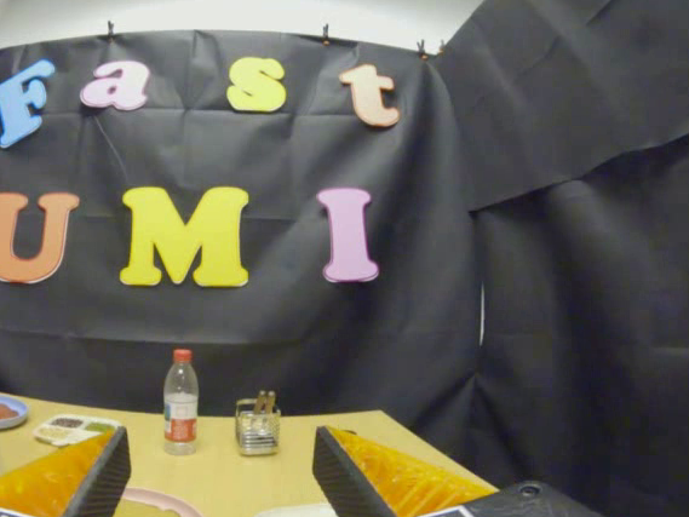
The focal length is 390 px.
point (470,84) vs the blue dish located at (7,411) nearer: The blue dish located at (7,411)
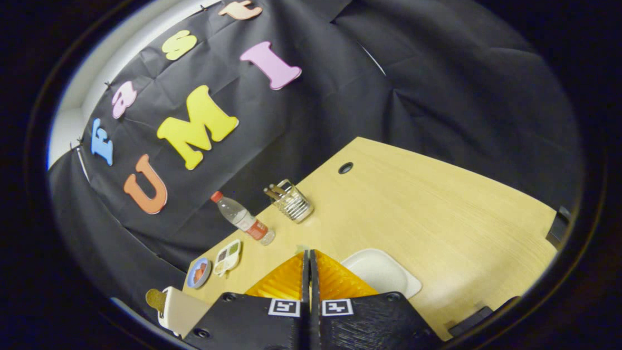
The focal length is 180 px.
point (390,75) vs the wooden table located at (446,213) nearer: The wooden table located at (446,213)
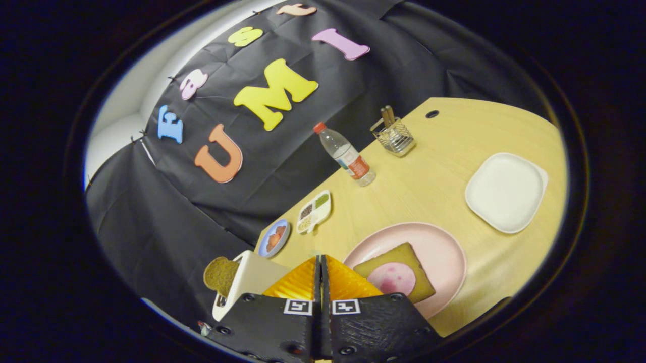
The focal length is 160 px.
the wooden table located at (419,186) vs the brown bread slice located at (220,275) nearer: The brown bread slice
